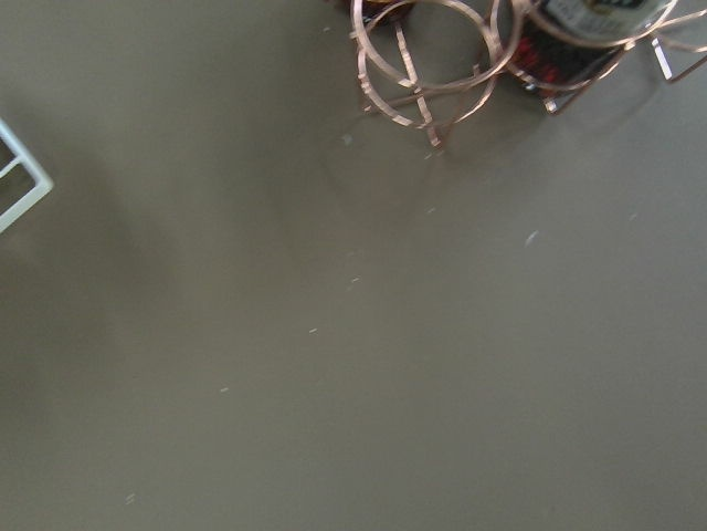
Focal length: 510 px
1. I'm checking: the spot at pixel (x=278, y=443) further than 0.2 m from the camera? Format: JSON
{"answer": true}
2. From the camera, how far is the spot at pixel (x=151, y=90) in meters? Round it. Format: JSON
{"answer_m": 0.39}
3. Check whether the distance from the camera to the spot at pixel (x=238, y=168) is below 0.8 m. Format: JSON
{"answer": true}
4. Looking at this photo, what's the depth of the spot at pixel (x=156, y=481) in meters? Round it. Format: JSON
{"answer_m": 0.36}
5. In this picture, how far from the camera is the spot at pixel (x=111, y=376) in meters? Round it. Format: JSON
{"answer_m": 0.37}
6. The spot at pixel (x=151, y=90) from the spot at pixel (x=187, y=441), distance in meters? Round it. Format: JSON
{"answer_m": 0.26}
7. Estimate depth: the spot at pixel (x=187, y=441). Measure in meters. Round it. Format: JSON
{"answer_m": 0.36}
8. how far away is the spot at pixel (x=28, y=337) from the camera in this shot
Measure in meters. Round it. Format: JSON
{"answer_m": 0.37}
